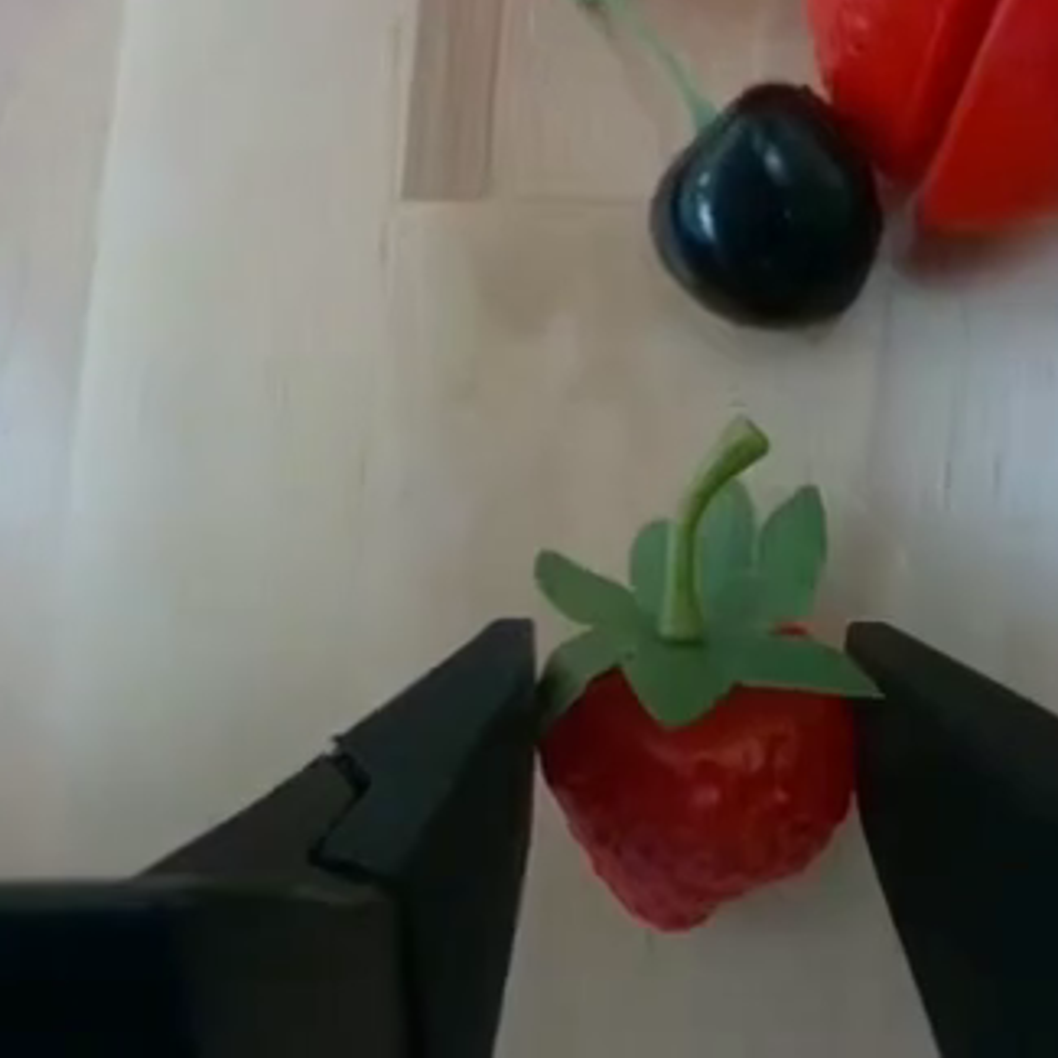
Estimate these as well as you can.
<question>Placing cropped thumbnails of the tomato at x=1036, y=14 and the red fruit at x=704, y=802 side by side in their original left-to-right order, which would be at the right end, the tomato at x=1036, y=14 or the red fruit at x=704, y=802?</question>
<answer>The tomato</answer>
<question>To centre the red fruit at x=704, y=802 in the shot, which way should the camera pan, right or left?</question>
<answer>Right</answer>
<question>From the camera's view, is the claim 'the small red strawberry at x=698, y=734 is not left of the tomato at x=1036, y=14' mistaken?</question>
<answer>Yes</answer>
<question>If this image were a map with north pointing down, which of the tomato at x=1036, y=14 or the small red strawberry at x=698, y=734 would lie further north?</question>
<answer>The small red strawberry</answer>
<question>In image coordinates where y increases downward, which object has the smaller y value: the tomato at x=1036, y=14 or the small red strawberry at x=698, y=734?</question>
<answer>The tomato</answer>
